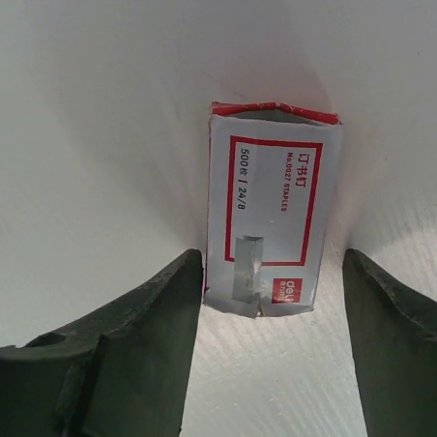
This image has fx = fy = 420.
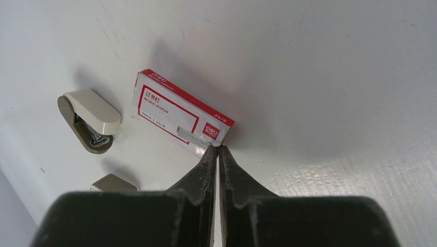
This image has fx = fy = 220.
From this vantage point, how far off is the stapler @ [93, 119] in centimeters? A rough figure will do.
Looks like 20 cm.
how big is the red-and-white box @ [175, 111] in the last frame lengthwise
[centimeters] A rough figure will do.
It measures roughly 7 cm.
